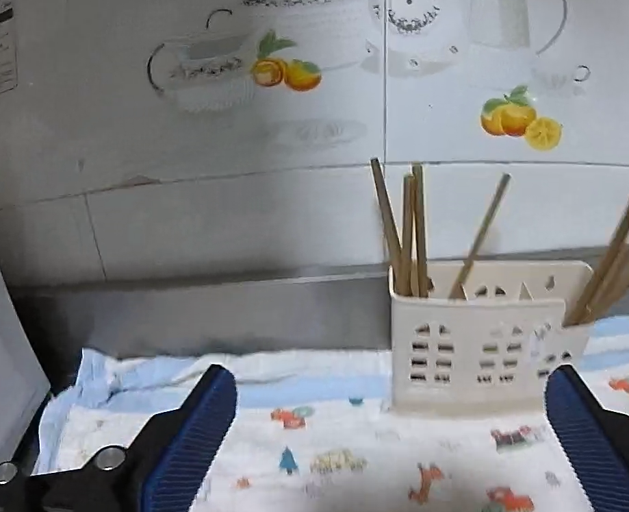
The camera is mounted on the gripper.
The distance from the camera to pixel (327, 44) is 14.2 inches.
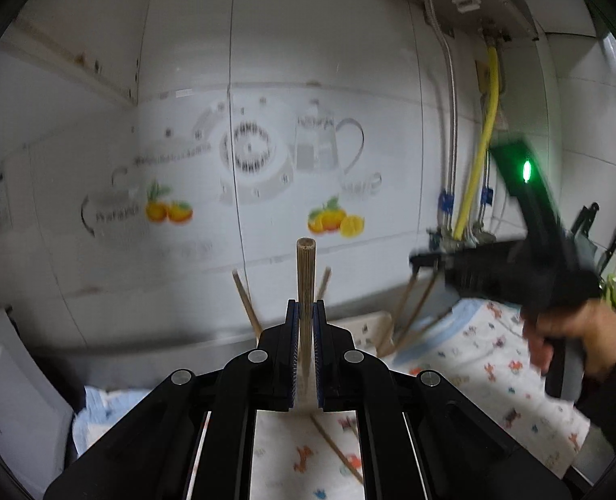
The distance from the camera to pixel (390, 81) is 12.9 inches.
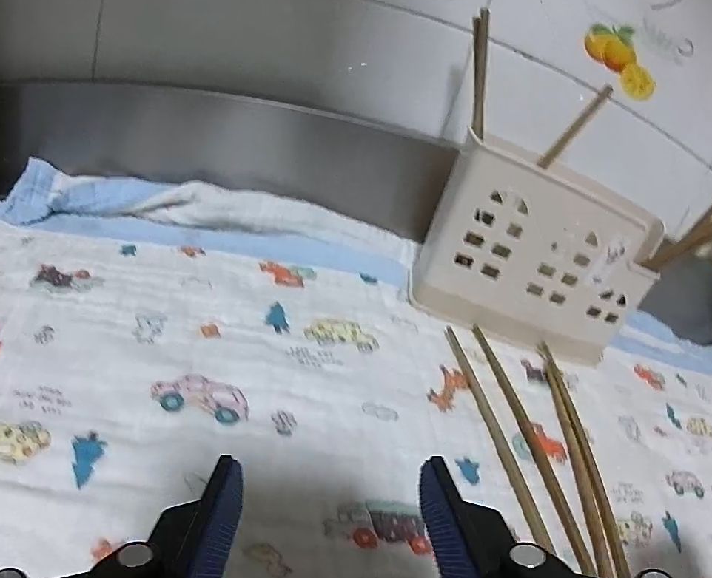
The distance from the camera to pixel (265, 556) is 6.7 inches.
